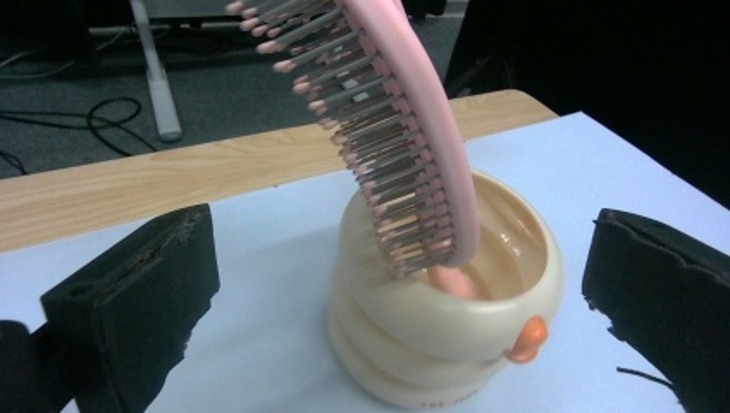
Figure out whether the point at (501, 148) or the cup located at (431, 345) is nearer the camera.
Answer: The cup located at (431, 345).
Figure out whether the brush located at (405, 147) or the point at (608, 322) is nearer the camera.
Answer: The brush located at (405, 147).
Figure out whether the point at (190, 43) or the point at (527, 374) is nearer the camera.
Answer: The point at (527, 374).
Figure out whether the point at (166, 85) or the point at (431, 80) is nearer the camera.
Answer: The point at (431, 80).
camera to the point at (507, 47) distance pls
A rough figure will do.
Answer: 124 cm.
